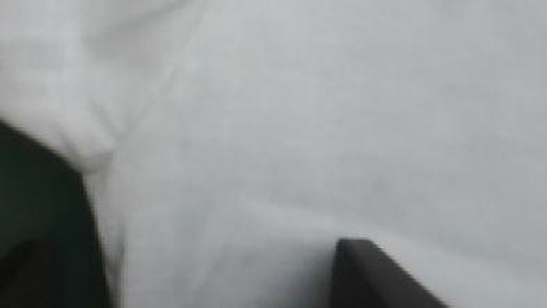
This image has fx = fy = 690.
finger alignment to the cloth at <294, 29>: Right: 1.7 centimeters, up: 4.0 centimeters.
